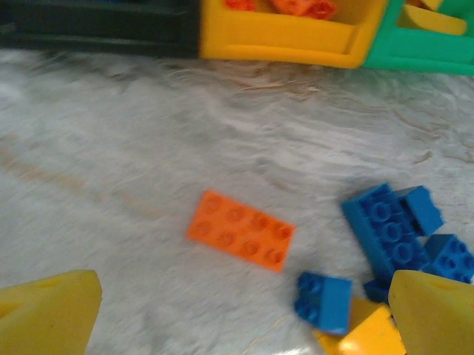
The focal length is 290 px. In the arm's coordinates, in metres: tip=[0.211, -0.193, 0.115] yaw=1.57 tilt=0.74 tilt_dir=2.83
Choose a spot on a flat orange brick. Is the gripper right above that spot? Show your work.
Flat orange brick: at (241, 230)
Going straight down, the gripper lands at: (203, 269)
Gap right in the picture ≈ 0.019 m
Gap up in the picture ≈ 0.024 m
Picture right, in the arm's axes = (cos(yaw), sin(yaw)) = (cos(1.57), sin(1.57)) = (0.001, 1.000)
Picture up, in the arm's axes = (-sin(yaw), cos(yaw)) = (-1.000, 0.001)
Move = gap right * picture right + gap up * picture up = 0.019 * (0.001, 1.000) + 0.024 * (-1.000, 0.001) = (-0.024, 0.019) m
New position = tip + move = (0.211, -0.193) + (-0.024, 0.019) = (0.187, -0.174) m
Distance to move = sqrt((-0.024)^2 + 0.019^2) = 0.031 m
Lined up (within 0.02 m)? 0.031 >= 0.02, so no
